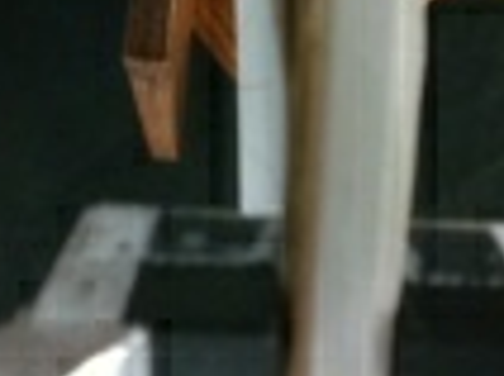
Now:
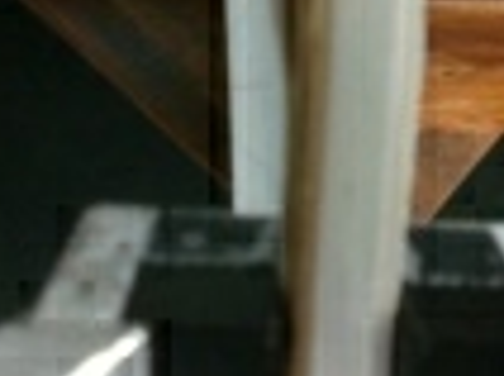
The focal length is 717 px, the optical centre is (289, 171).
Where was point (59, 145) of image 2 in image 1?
out of view
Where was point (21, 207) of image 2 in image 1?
[13, 49]
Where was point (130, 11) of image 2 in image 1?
out of view
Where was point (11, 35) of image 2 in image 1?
out of view
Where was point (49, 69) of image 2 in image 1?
out of view
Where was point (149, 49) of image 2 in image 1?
out of view
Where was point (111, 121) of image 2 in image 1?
out of view
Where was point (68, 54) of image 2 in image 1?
out of view
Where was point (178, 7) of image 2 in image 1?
out of view
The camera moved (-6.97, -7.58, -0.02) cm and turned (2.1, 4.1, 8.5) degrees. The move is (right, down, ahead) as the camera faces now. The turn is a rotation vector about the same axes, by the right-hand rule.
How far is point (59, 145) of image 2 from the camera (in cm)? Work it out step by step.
In image 1: out of view, so can't triangulate
Estimated depth ≈ 63.3 cm
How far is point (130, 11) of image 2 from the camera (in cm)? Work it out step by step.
In image 1: out of view, so can't triangulate
Estimated depth ≈ 37.6 cm
